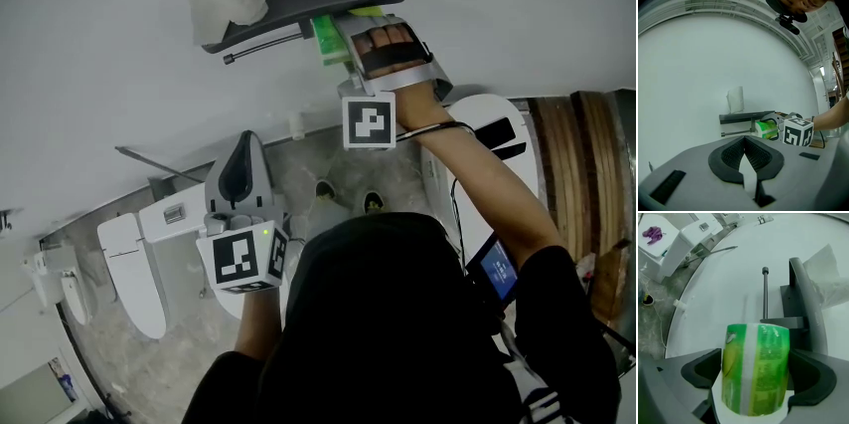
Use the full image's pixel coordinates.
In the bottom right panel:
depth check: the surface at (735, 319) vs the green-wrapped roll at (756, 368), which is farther I think the surface at (735, 319).
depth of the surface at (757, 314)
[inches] It's 9.0 inches away.
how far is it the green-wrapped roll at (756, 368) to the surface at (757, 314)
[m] Around 0.172 metres, point to point.
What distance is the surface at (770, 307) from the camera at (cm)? The camera is 21.5 centimetres from the surface at (770, 307).
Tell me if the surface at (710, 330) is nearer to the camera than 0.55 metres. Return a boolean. True
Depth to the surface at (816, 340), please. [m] Its depth is about 0.065 metres.
